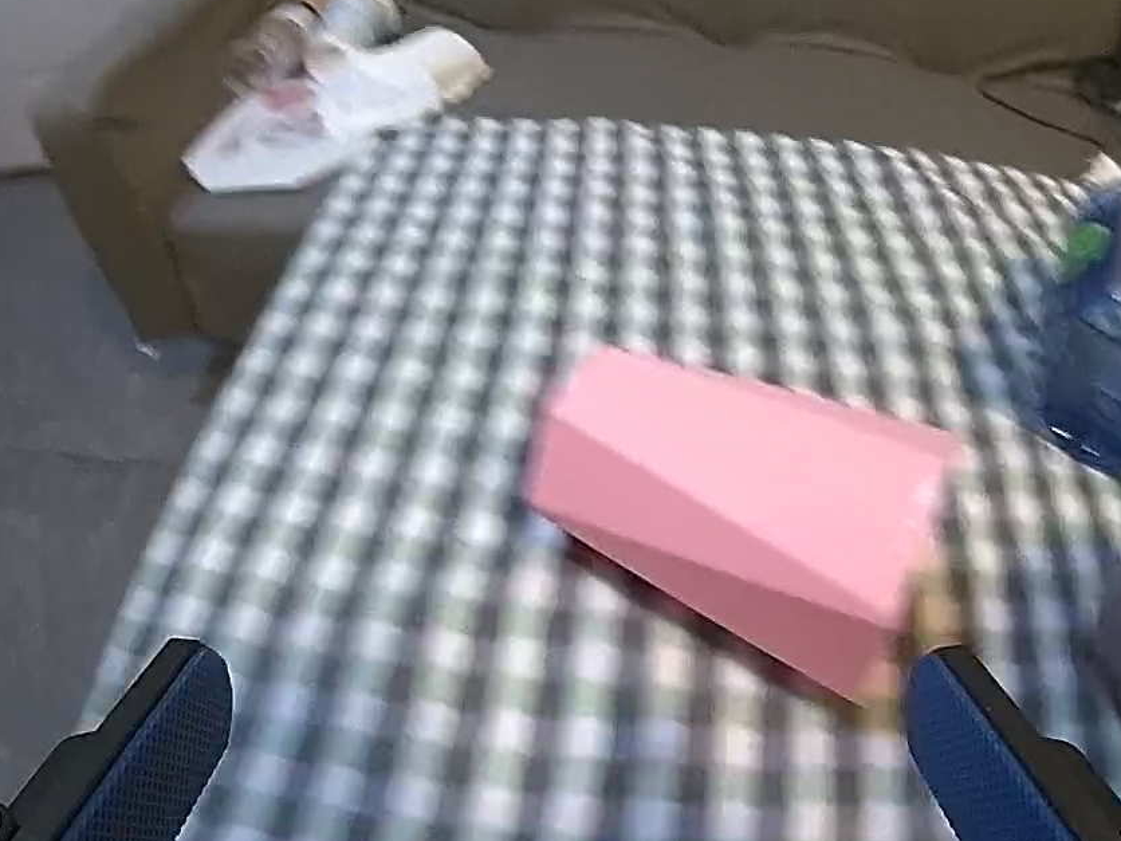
Operator: the pink box how wide
A rough figure will do. Tell me briefly.
Robot: 6 cm or so.
Operator: The pink box — depth? A rough figure will do. Tell me briefly.
Robot: It's roughly 17 cm from the lens.
